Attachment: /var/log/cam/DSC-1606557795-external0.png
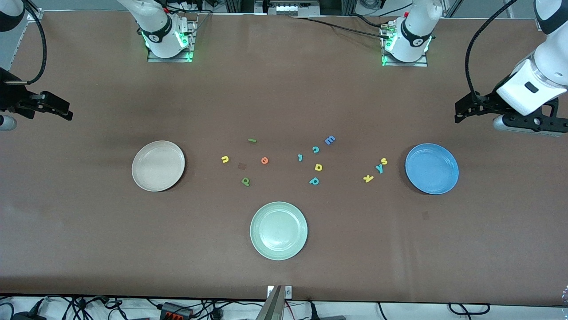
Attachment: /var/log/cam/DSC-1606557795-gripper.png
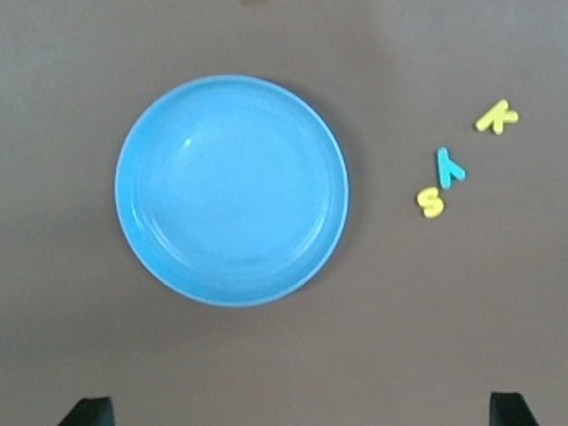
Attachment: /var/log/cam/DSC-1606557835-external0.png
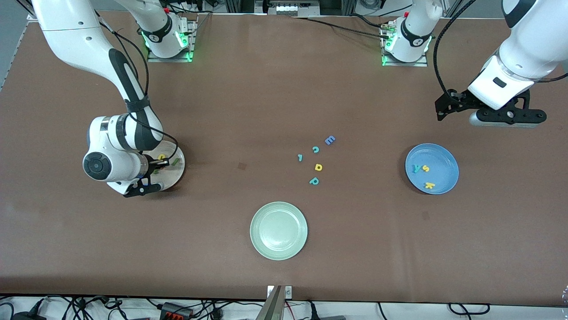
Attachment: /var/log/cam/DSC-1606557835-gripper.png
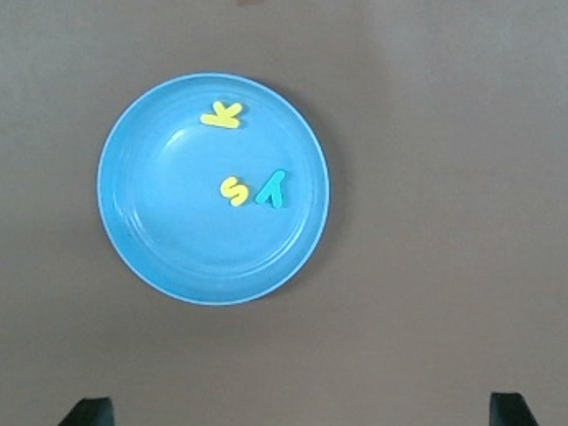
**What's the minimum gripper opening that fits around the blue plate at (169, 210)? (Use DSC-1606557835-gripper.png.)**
Around 7.8 inches.

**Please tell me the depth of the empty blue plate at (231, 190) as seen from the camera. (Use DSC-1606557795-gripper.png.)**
Around 22.1 inches.

